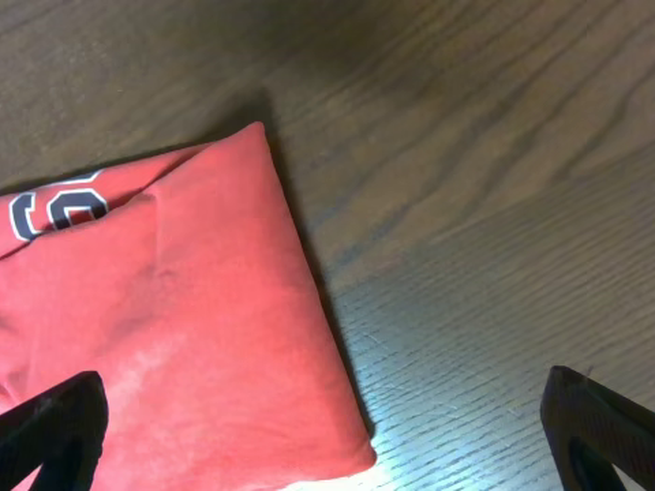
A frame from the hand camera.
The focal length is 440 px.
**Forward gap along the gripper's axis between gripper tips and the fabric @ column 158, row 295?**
about 0.098m

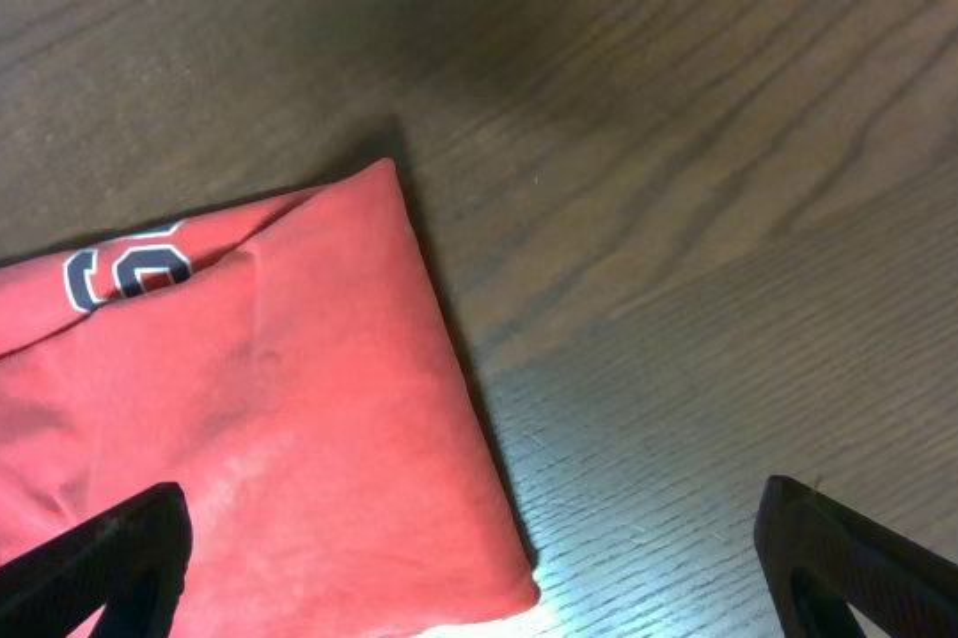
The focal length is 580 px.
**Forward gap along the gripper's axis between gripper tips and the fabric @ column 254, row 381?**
about 0.099m

